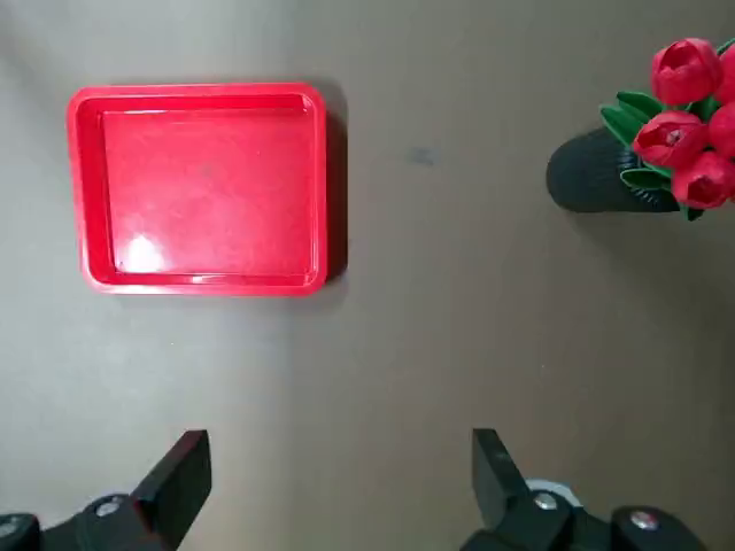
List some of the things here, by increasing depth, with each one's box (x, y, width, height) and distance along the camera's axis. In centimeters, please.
red tulip flower: [652, 38, 72, 68], 25.0 cm
red tulip flower: [672, 152, 63, 57], 26.2 cm
red tulip flower: [633, 111, 74, 58], 26.3 cm
black vase: [547, 127, 132, 85], 46.2 cm
red plastic tray: [68, 84, 259, 211], 59.1 cm

